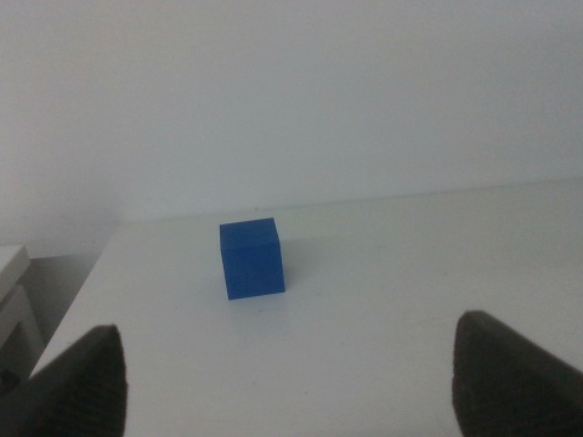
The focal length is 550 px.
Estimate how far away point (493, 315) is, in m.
0.429
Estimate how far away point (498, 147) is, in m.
0.636
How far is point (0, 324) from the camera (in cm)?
58.4
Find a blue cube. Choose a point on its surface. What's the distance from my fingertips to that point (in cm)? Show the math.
Where the fingertips would meet: at (292, 361), depth ≈ 11.9 cm
Blue cube: at (252, 255), depth ≈ 46.9 cm
Ahead = object depth - fingertip depth = 46.9 - 11.9 = 35.0 cm
Right of the fingertips ≈ -2.3 cm
Down from the fingertips ≈ 0.0 cm
Total distance = sqrt(ahead^2 + right^2 + down^2) = sqrt(35.0^2 + (-2.3)^2 + 0.0^2) = 35.1 cm
